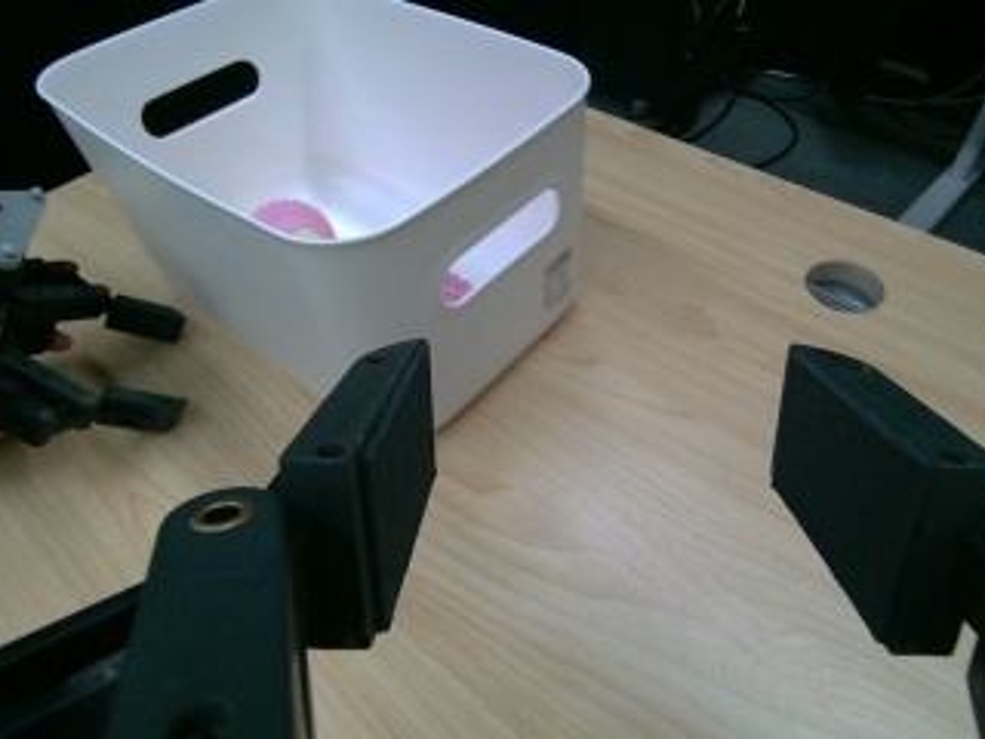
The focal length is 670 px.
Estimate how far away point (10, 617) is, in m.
0.308
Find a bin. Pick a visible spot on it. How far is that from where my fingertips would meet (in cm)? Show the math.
Where the fingertips would meet: at (602, 420), depth ≈ 11.2 cm
Bin: at (346, 198), depth ≈ 50.6 cm
Forward = object depth - fingertip depth = 50.6 - 11.2 = 39.4 cm
Right of the fingertips ≈ -16.2 cm
Down from the fingertips ≈ -14.0 cm
Straight-line distance = √(forward² + right² + down²) = √(39.4² + (-16.2)² + (-14.0)²) = 44.8 cm
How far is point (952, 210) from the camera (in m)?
1.494
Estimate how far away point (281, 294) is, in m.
0.293
